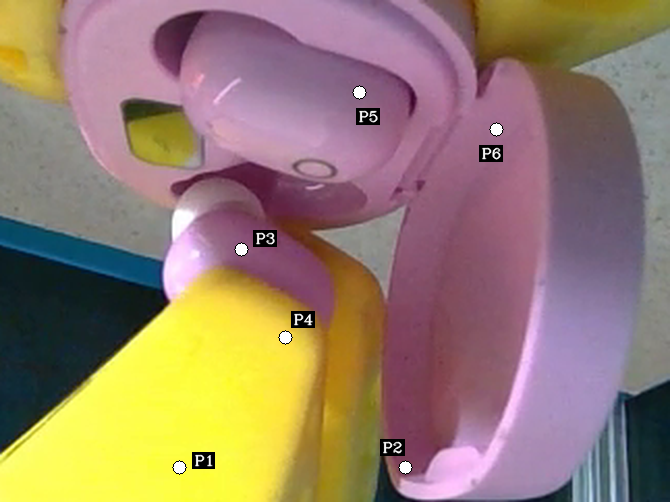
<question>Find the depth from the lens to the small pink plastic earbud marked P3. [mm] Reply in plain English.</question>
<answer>Looking through the camera, the small pink plastic earbud marked P3 is about 89 mm away.</answer>
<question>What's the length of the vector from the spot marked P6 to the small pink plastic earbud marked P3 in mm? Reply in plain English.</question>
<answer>The direct distance between the spot marked P6 and the small pink plastic earbud marked P3 works out to 30 mm.</answer>
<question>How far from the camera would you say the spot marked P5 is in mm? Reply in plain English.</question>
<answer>From the viewpoint of this photo, the spot marked P5 is 68 mm away.</answer>
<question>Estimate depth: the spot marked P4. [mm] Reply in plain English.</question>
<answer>From where the picture was taken, the spot marked P4 is about 85 mm away.</answer>
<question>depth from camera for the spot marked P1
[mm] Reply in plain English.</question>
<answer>The camera sees the spot marked P1 at a depth of 80 mm.</answer>
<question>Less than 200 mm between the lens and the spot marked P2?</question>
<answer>Yes</answer>
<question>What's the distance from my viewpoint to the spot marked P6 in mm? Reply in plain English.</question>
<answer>Seen from the camera, the spot marked P6 lies at a depth of 76 mm.</answer>
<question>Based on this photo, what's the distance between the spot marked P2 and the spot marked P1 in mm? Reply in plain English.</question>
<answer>The distance separating the spot marked P2 and the spot marked P1 is roughly 24 mm.</answer>
